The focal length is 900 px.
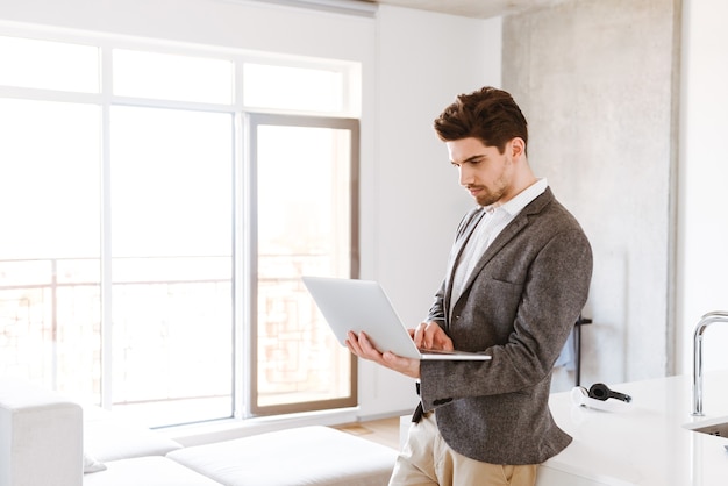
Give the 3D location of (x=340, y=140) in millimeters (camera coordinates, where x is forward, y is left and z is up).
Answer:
(5906, 156, 675)

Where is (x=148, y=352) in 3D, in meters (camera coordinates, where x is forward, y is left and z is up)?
(5.29, 1.27, -0.64)

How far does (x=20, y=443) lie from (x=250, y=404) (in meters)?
2.98

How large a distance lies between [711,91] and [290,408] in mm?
3120

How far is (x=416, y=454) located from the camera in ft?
6.60

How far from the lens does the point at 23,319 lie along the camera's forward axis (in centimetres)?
482

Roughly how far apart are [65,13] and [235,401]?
2.48 metres

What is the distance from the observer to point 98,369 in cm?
509

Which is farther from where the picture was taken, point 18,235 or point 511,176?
point 18,235

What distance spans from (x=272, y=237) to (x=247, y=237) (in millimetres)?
185

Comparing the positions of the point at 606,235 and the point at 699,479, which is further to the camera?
the point at 606,235

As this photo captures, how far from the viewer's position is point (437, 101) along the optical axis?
6.31m

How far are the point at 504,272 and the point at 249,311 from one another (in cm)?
384

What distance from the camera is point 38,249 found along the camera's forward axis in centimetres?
488

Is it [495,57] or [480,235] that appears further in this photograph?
[495,57]

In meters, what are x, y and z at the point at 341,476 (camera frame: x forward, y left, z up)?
(3.18, 0.08, -0.82)

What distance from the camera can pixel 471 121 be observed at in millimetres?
1862

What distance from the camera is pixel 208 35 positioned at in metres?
5.28

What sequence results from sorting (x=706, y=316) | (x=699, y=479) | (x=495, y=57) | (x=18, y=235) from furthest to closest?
(x=495, y=57), (x=18, y=235), (x=706, y=316), (x=699, y=479)

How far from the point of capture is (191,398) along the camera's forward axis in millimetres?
5465

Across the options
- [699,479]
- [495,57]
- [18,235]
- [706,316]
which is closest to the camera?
[699,479]

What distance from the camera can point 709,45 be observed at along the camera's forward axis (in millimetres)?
4945

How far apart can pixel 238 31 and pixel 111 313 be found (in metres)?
1.82
